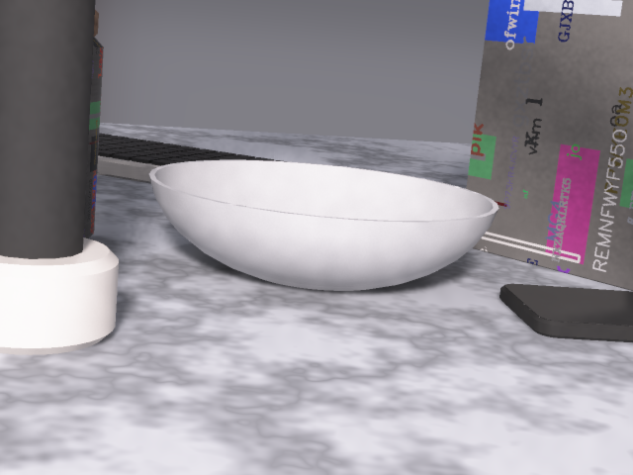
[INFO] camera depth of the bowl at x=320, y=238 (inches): 19
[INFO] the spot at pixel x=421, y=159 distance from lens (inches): 45
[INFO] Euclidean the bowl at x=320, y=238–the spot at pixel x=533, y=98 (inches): 9
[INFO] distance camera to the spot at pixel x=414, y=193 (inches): 25
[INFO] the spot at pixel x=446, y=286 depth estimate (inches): 22
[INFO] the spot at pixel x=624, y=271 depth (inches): 24
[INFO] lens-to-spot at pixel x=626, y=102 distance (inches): 23
